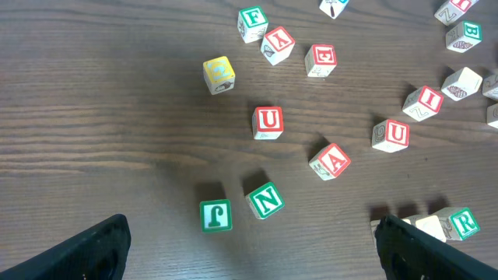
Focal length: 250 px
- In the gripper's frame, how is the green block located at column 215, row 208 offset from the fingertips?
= left: 3.5 centimeters, then down: 10.0 centimeters, then forward: 12.6 centimeters
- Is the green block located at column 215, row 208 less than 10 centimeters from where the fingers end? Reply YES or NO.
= NO
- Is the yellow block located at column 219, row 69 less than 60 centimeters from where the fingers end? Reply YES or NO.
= YES
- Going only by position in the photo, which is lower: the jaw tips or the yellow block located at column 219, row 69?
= the jaw tips
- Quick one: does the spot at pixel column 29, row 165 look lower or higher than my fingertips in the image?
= higher
